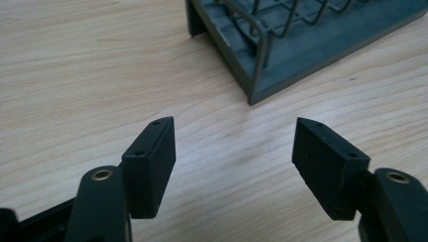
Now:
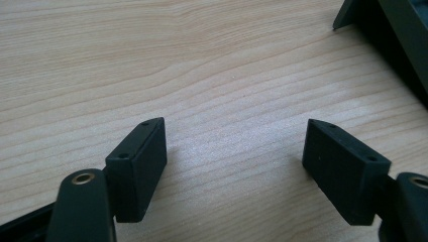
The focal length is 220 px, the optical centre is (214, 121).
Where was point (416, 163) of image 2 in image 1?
hidden
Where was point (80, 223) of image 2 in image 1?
on the gripper
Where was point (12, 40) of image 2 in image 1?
[17, 91]
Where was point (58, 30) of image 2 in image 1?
[58, 79]
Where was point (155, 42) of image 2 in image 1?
[148, 88]
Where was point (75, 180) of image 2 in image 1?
on the gripper
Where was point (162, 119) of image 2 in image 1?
on the gripper
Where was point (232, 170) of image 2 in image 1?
[221, 203]
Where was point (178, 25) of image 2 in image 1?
[167, 71]
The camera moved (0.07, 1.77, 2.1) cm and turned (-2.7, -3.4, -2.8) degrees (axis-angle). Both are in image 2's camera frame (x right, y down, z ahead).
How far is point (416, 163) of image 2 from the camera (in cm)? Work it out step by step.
Match in image 1: hidden, so can't triangulate
Estimated depth ≈ 10.7 cm
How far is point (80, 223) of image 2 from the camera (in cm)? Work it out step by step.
Match in image 1: it moves with the camera, so can't triangulate
Estimated depth ≈ 4.7 cm
